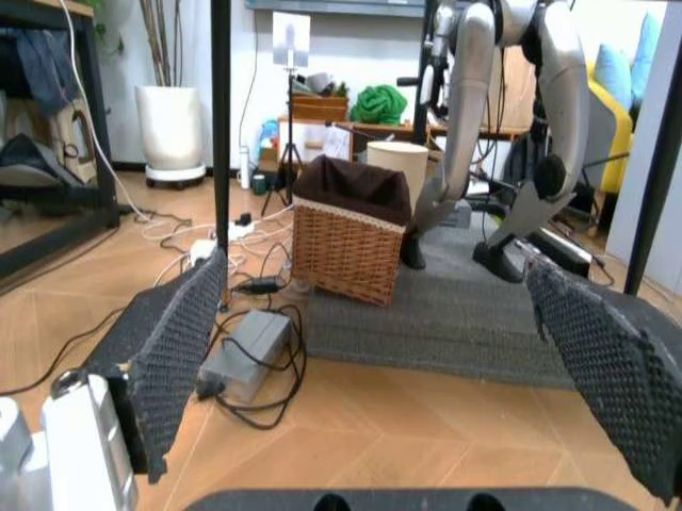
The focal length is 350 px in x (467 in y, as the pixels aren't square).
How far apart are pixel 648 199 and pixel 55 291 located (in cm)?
183.6

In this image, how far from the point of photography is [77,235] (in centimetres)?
145.1

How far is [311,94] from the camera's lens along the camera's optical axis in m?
2.206

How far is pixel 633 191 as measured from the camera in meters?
1.656

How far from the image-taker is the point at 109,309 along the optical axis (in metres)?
1.097

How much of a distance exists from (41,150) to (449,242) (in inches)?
74.37

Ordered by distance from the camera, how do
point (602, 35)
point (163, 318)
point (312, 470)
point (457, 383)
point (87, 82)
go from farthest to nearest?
point (602, 35)
point (87, 82)
point (457, 383)
point (312, 470)
point (163, 318)

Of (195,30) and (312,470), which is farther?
(195,30)

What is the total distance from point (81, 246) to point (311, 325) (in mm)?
1196

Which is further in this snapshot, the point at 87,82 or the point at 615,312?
the point at 87,82

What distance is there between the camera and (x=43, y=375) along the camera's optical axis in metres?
0.846

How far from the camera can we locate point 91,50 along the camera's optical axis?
4.790 ft

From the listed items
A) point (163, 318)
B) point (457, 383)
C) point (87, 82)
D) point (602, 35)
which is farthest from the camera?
point (602, 35)

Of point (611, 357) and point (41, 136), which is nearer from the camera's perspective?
point (611, 357)

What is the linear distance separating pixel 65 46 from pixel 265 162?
1146 mm

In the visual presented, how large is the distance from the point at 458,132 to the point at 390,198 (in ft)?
1.233

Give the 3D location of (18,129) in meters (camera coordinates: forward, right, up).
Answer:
(1.780, -1.684, 0.499)

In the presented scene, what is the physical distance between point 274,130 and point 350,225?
1.706 m

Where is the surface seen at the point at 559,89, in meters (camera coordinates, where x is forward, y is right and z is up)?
(0.922, 0.591, 0.336)

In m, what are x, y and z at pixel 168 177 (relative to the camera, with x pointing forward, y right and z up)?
(2.211, -1.106, 0.385)

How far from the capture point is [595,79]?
6.812 ft

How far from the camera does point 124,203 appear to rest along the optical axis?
2.033 m

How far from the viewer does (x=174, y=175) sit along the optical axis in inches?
87.44
